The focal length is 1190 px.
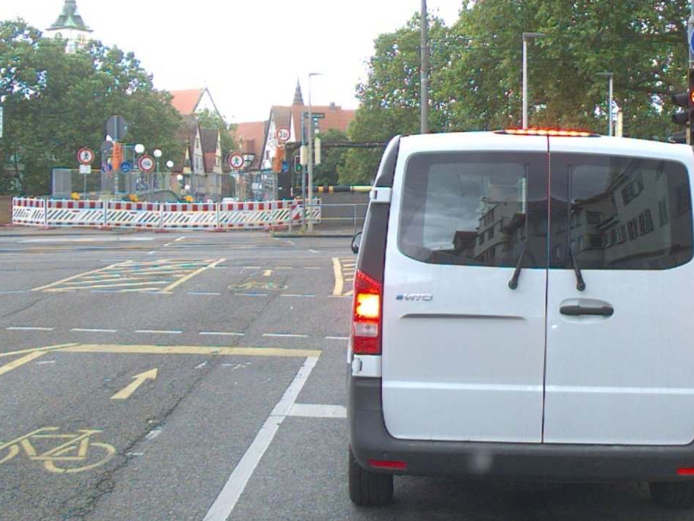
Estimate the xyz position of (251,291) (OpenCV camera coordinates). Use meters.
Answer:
(-1.47, 0.45, 18.77)

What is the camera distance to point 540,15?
4195 centimetres

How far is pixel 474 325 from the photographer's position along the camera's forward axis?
17.7ft

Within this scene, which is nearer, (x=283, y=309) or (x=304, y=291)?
(x=283, y=309)

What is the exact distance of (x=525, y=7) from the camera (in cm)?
4331

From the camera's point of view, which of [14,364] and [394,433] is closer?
[394,433]

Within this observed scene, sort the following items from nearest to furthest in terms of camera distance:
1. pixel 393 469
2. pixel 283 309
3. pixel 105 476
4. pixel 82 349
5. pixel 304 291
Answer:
pixel 393 469 < pixel 105 476 < pixel 82 349 < pixel 283 309 < pixel 304 291

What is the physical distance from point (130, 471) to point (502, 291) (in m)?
2.86

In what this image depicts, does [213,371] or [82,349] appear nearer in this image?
[213,371]

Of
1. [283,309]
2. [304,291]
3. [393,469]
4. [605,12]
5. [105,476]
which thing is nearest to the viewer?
[393,469]

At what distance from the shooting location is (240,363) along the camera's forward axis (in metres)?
11.3

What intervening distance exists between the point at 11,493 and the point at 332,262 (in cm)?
1933

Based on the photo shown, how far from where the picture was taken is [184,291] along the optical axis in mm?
18862

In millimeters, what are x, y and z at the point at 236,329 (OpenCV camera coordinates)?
(-1248, 750, 13849)

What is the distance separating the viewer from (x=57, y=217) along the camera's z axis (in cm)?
4674

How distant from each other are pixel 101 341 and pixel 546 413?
26.8 ft

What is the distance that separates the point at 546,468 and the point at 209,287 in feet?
48.1

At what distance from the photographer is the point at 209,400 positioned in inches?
370

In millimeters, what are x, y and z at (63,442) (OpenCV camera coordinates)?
(-1792, 1097, 7872)

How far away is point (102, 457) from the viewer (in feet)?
24.2

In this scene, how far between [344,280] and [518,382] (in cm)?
1560

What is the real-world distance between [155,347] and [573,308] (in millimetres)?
7593

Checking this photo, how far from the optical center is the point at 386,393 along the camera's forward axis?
5.44 m
